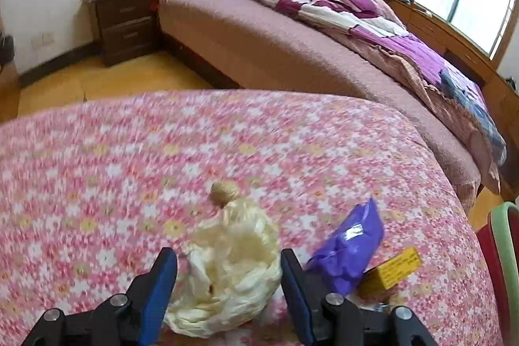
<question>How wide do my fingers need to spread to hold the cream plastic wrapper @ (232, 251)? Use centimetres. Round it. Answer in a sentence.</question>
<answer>Side to side, the width of the cream plastic wrapper @ (232, 251) is about 4 cm.</answer>
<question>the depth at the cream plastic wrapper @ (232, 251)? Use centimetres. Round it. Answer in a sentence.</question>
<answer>From the viewpoint of this photo, the cream plastic wrapper @ (232, 251) is 11 cm away.</answer>
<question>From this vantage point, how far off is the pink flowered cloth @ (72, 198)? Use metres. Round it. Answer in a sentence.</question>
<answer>Seen from the camera, the pink flowered cloth @ (72, 198) lies at a depth of 0.15 m.</answer>
